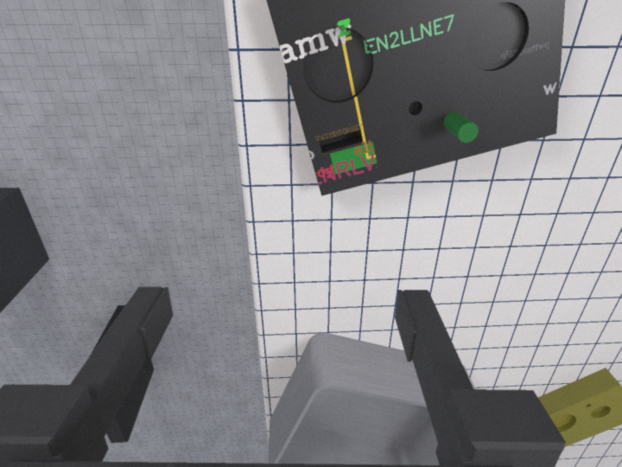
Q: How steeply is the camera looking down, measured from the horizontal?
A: 59°
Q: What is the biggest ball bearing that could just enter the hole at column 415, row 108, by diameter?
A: 0.8 centimetres
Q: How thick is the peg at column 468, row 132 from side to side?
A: 1.1 centimetres
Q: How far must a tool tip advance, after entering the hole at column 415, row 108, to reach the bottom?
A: 0.7 centimetres
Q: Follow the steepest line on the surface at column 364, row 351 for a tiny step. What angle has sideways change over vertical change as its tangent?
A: 0°
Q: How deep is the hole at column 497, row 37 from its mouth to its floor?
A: 0.5 centimetres
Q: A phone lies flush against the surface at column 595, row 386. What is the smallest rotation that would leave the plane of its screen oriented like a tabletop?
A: 90°
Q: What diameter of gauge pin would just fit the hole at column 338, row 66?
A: 3.8 centimetres
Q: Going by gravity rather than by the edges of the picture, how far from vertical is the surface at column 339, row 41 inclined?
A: 90°
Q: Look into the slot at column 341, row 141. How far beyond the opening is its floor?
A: 1.4 centimetres
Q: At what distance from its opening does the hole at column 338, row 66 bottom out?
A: 0.6 centimetres
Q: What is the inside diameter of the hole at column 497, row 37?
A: 3.3 centimetres
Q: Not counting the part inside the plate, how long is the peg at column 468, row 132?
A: 2.3 centimetres
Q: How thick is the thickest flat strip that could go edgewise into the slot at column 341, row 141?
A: 0.8 centimetres
